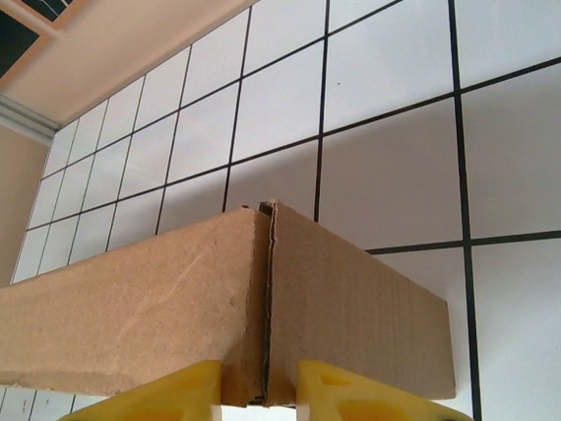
> From fingertips to the box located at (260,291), what's the distance?
2.2 centimetres.
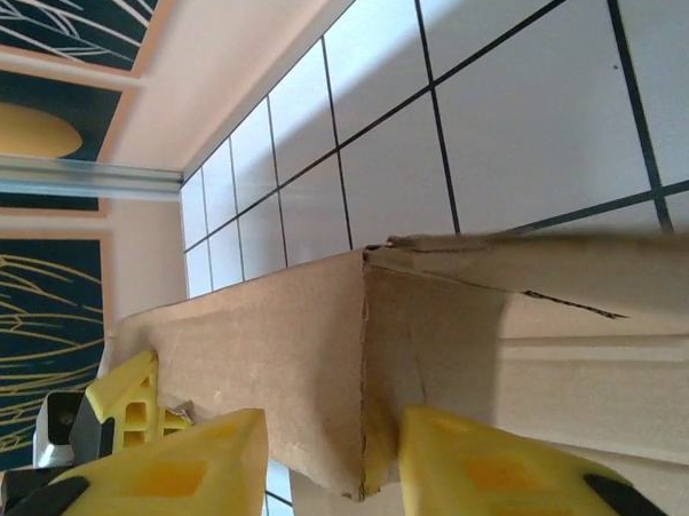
> From fingertips to the cardboard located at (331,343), what's the distance?
1.8 centimetres.
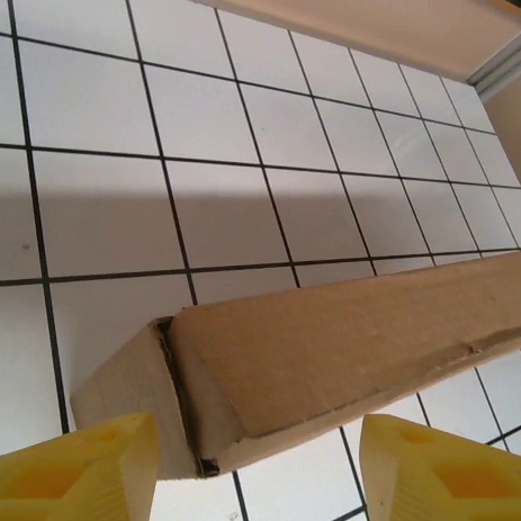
> From fingertips to the cardboard located at (243,379), what's the distance?
4.4 centimetres.
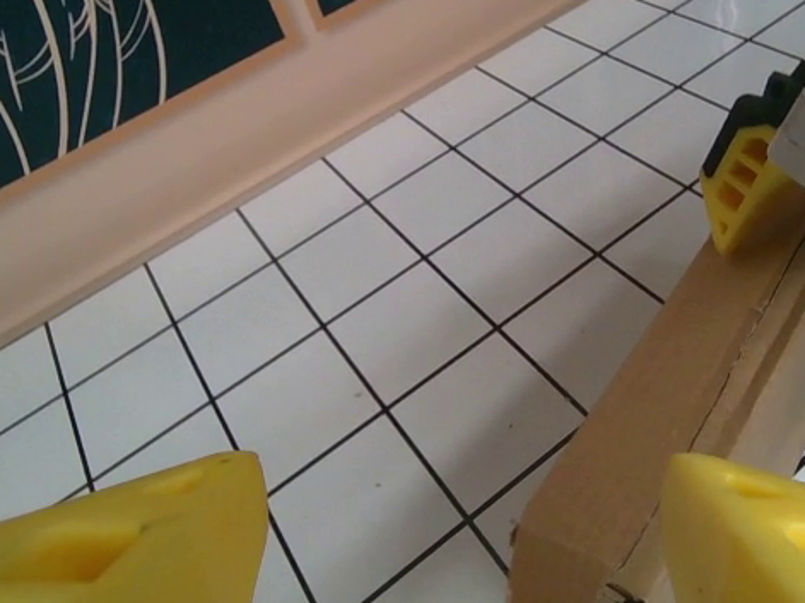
> From fingertips to the cardboard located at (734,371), what's the distance?
19.3 centimetres.
